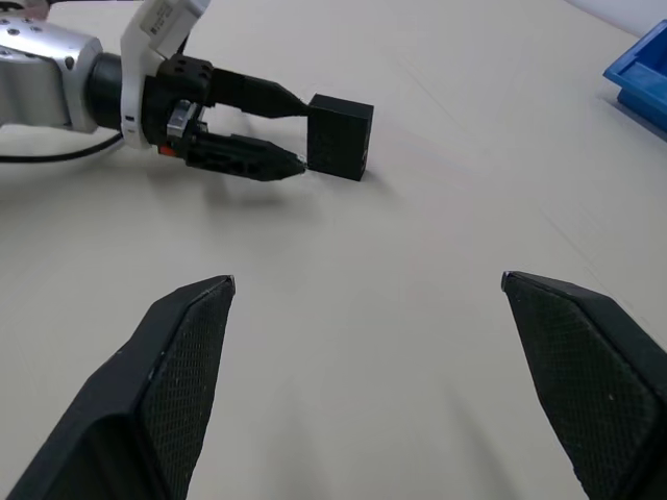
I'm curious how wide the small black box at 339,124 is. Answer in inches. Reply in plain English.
The width across the small black box at 339,124 works out to 1.8 inches.
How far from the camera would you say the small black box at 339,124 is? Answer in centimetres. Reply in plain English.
The small black box at 339,124 has a depth from the camera of 29.0 centimetres.
